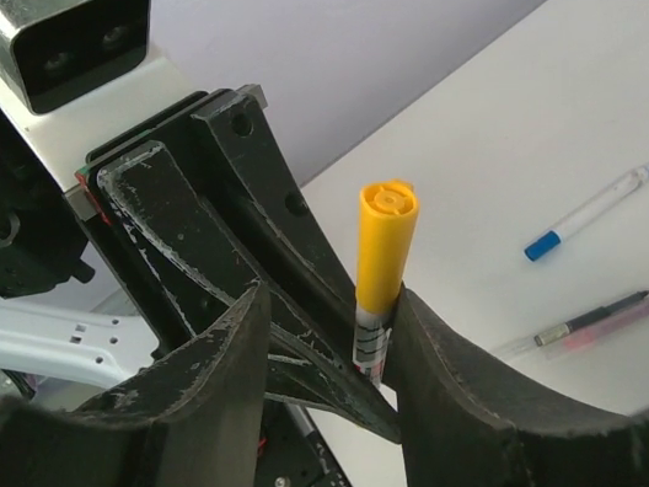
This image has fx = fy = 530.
1. Which lies at the greater depth: the yellow cap or the pen at (633, 178)? Answer in a sentence.
Seen from the camera, of the yellow cap and the pen at (633, 178) the further one is the pen.
2. open gripper how much for the yellow cap? Tell me briefly.
The estimated width of the yellow cap is 0.011m.
